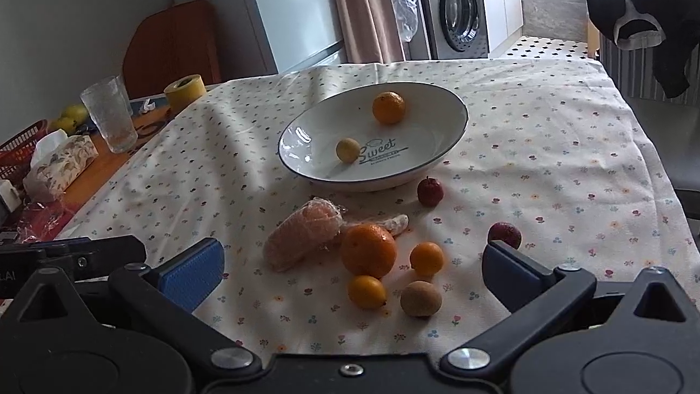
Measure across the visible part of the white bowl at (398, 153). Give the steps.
Actual size: about 19.7 cm
Edge pixels: (280, 157), (467, 118)
Apparent size = sqrt((467 - 280)^2 + (157 - 118)^2) = 191 px
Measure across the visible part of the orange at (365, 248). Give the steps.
Actual size: about 4.2 cm
Edge pixels: (341, 245), (397, 254)
Apparent size = sqrt((397 - 341)^2 + (254 - 245)^2) = 57 px
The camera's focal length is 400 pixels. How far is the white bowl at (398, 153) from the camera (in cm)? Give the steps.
Depth = focal length * actual size / apparent size = 400 * 19.7 / 191 = 41.3 cm
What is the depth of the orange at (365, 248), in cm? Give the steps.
Depth = focal length * actual size / apparent size = 400 * 4.2 / 57 = 29.5 cm
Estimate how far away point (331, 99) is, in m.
0.51
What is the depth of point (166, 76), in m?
1.29
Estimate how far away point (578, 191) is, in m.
0.32
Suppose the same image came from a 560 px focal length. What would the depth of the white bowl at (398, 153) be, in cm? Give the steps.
Depth = focal length * actual size / apparent size = 560 * 19.7 / 191 = 57.8 cm
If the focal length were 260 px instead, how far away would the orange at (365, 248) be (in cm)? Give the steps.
Depth = focal length * actual size / apparent size = 260 * 4.2 / 57 = 19.2 cm
